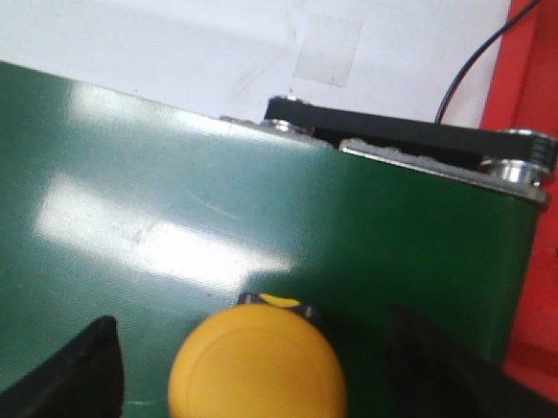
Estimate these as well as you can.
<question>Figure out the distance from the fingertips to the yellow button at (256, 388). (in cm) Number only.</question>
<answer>1.1</answer>
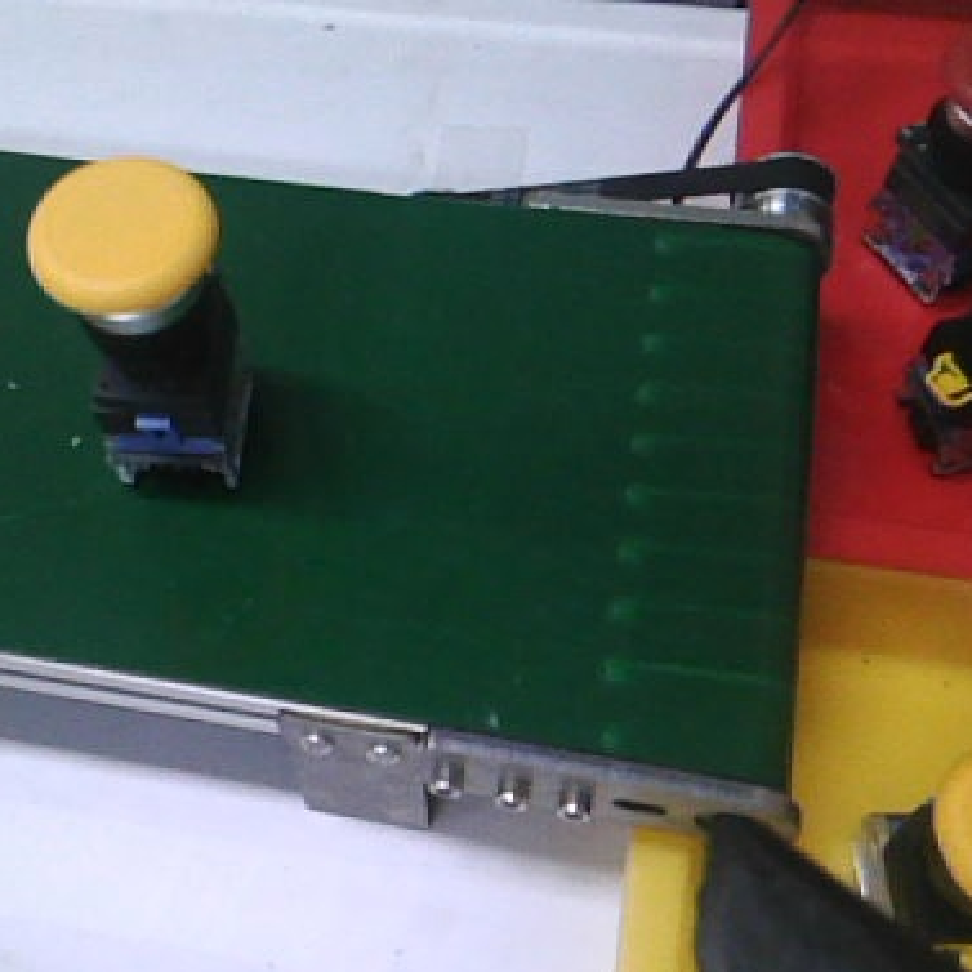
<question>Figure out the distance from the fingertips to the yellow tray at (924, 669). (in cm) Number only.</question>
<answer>28.0</answer>
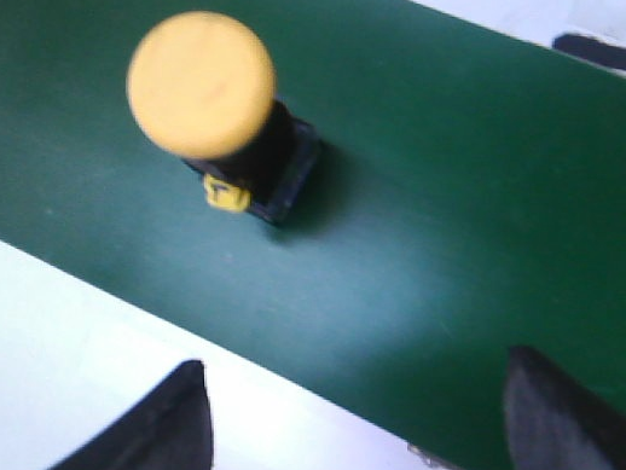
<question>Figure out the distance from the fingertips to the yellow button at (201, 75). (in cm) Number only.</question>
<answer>8.0</answer>
